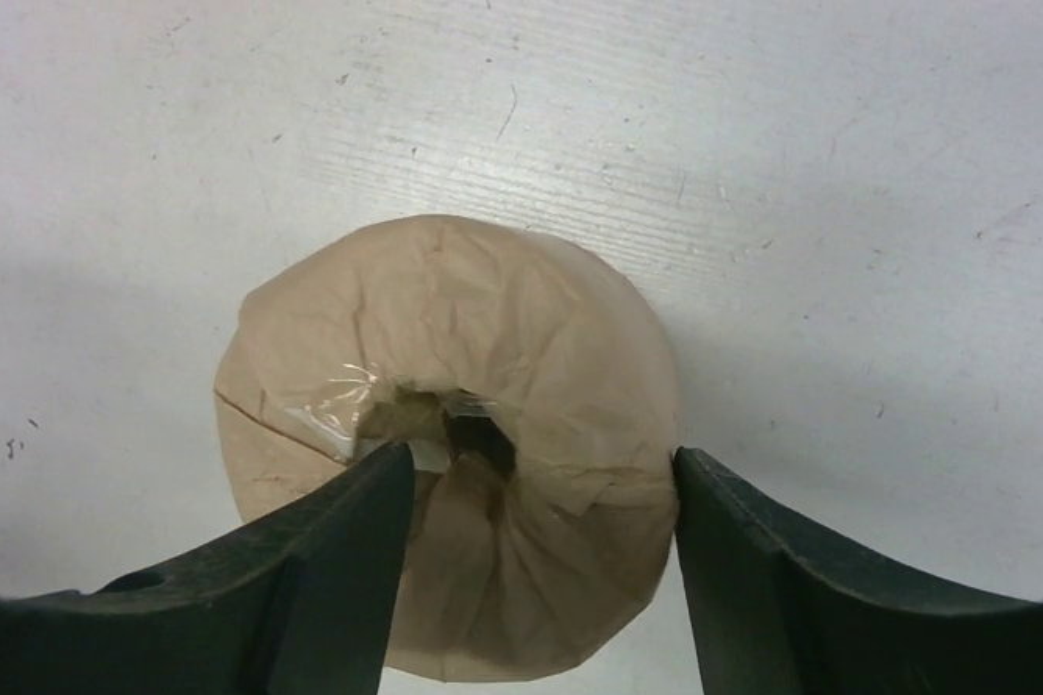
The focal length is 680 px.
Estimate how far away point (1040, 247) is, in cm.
22.8
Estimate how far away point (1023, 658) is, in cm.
4.4
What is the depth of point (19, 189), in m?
0.273
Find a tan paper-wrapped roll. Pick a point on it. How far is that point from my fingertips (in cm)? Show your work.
Where the fingertips would meet: pixel (540, 457), depth ~ 14.9 cm
Tan paper-wrapped roll: pixel (455, 316), depth ~ 13.4 cm
Ahead = object depth - fingertip depth = 13.4 - 14.9 = -1.5 cm
Right of the fingertips ~ -1.6 cm
Down from the fingertips ~ -3.0 cm
Total distance = sqrt(ahead**2 + right**2 + down**2) = sqrt((-1.5)**2 + (-1.6)**2 + (-3.0)**2) = 3.7 cm
